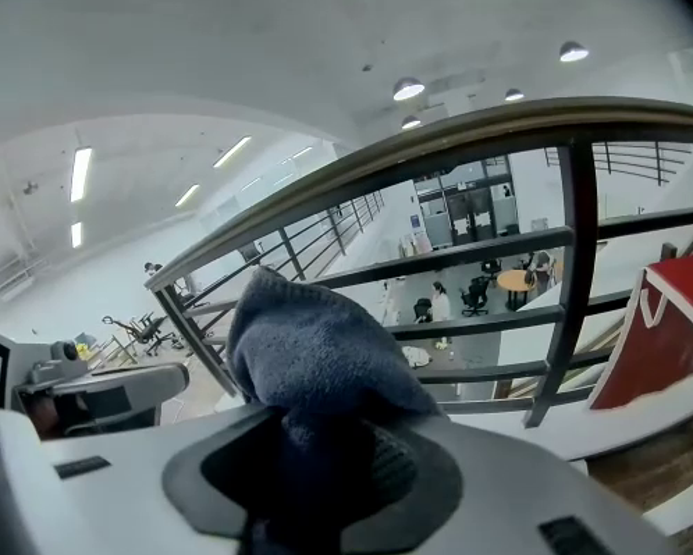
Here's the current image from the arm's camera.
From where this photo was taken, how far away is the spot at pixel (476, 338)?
452.8 centimeters from the camera.
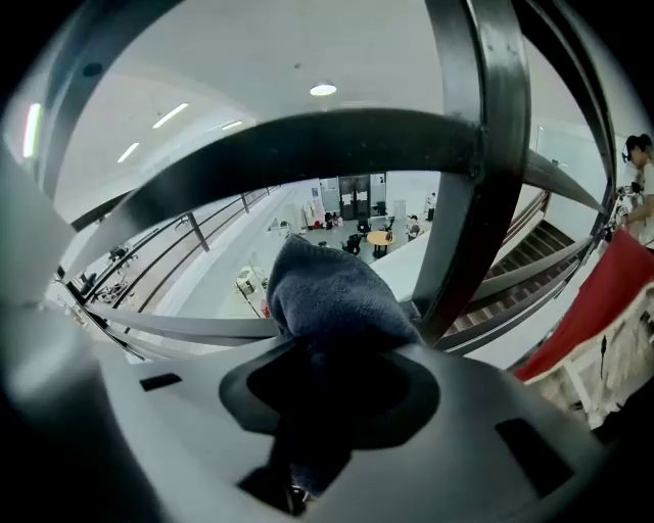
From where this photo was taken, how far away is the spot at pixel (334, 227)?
845.9 centimeters from the camera.
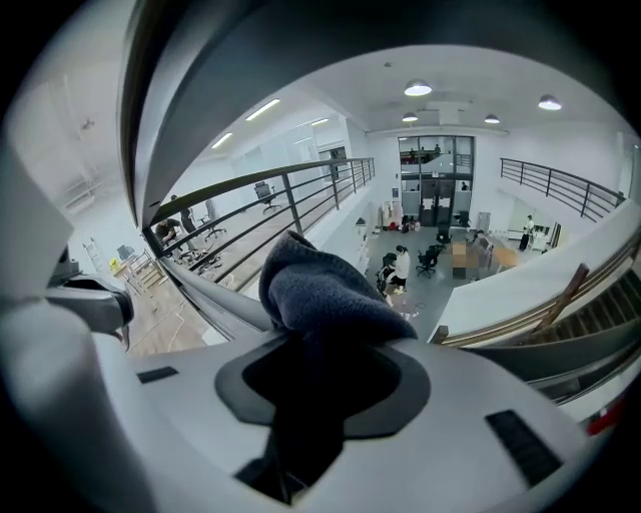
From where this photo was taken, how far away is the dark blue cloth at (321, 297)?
9.4 centimeters from the camera.
